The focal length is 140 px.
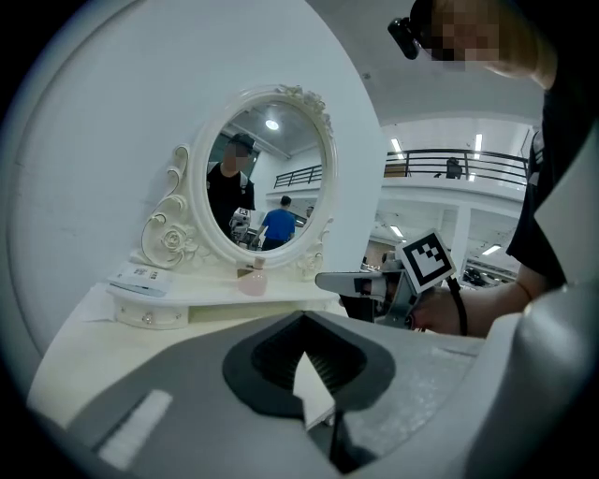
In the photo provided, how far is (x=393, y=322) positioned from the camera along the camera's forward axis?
0.151 meters

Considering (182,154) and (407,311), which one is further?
(182,154)

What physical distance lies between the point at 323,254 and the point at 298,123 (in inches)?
22.65

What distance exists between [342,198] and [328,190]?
4.40 inches

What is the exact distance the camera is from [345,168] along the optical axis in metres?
0.656

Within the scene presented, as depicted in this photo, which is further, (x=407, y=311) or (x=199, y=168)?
(x=199, y=168)

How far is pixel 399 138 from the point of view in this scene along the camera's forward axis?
3.092m

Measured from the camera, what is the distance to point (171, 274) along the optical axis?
0.933 ft

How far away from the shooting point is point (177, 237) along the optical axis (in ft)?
0.931

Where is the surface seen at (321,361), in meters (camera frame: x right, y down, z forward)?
(0.014, 0.084, 0.080)

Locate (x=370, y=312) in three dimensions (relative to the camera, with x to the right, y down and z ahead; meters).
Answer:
(0.116, 0.118, 0.208)

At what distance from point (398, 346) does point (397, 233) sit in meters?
4.846

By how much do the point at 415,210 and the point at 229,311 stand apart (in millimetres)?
3820

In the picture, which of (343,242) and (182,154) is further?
(343,242)

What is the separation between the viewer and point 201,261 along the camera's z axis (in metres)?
0.348

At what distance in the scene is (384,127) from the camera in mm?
3246

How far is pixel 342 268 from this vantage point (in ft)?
2.781
